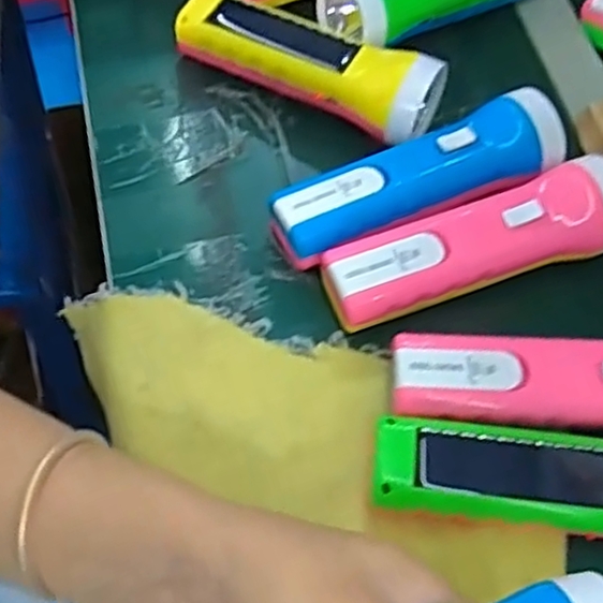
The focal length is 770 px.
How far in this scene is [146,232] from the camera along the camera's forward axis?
426 mm

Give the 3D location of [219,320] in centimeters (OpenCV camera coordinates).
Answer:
(-4.3, 1.0, 40.3)

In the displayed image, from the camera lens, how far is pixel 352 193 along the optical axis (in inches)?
16.01

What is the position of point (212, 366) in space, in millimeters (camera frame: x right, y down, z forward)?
(-45, 33, 389)

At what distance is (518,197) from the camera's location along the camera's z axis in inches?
16.03

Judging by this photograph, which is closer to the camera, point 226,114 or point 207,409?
point 207,409

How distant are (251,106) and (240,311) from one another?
142mm

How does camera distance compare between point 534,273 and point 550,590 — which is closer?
point 550,590

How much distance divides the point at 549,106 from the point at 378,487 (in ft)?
0.76

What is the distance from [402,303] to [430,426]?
0.07 m

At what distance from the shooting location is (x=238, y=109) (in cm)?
47.2

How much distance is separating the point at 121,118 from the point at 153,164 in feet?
0.13

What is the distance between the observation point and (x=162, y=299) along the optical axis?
0.41m

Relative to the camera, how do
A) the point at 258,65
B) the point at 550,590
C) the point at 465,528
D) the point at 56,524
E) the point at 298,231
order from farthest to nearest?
1. the point at 258,65
2. the point at 298,231
3. the point at 465,528
4. the point at 56,524
5. the point at 550,590

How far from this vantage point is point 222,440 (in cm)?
37.2

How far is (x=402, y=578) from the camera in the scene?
0.825 ft

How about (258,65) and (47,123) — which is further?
(47,123)

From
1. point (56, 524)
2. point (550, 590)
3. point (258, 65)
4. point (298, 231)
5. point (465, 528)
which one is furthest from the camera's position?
point (258, 65)

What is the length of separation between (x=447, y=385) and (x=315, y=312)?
8.4 cm

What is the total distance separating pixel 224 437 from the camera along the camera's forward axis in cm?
37.3

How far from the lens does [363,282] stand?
1.265 ft

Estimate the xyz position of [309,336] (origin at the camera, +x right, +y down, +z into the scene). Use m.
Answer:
(0.004, 0.018, 0.401)

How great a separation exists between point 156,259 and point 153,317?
3.5cm
